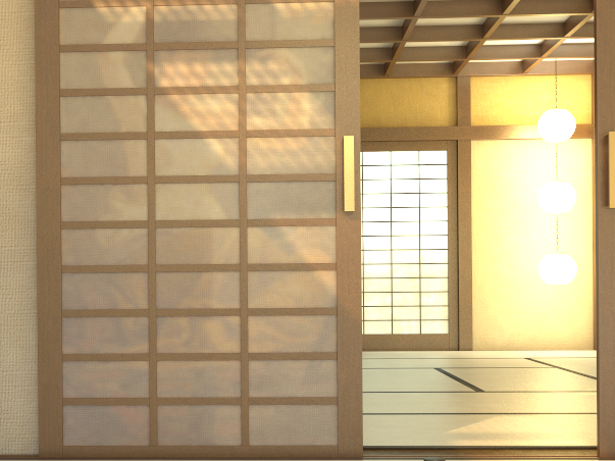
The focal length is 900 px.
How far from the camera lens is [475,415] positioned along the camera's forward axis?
15.7 feet

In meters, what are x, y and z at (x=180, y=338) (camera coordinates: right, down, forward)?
(-0.52, 0.44, 3.63)

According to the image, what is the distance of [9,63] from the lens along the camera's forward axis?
3.78 metres

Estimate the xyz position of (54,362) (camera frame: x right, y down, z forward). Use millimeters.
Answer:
(-1031, 537, 3600)

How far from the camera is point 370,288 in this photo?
31.8 feet

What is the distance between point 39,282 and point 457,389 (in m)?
3.29

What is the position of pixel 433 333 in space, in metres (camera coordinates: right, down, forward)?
(1.34, 1.09, 9.69)

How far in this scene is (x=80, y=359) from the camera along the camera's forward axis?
361cm

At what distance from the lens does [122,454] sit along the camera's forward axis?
3.58m

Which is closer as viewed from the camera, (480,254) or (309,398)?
(309,398)

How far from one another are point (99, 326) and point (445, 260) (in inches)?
257

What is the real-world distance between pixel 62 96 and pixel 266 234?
1007mm

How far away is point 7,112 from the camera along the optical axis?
3.77 metres

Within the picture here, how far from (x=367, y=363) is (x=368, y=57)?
3.07 metres

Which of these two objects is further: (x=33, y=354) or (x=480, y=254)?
(x=480, y=254)

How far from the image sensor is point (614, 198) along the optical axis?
144 inches

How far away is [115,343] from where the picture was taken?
3.62 meters

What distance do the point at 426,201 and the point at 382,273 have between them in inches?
35.3

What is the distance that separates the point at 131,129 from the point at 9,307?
910 millimetres

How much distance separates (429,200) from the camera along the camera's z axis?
385 inches

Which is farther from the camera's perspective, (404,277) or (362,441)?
(404,277)
